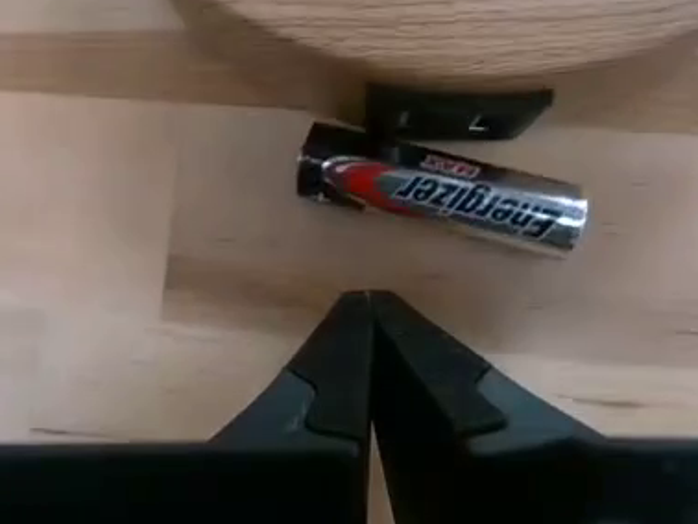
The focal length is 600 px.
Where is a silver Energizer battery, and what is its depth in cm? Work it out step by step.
Pixel: (410, 179)
Edges: (300, 157), (585, 221)
Size in pixels = sqrt((585 - 300)^2 + (221 - 157)^2) = 292 px
Actual size ≈ 5.2 cm
Distance = focal length * actual size / size in pixels = 600 * 5.2 / 292 = 10.7 cm
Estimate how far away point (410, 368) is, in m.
0.074
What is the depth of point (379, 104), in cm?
10.1
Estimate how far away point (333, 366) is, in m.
0.074
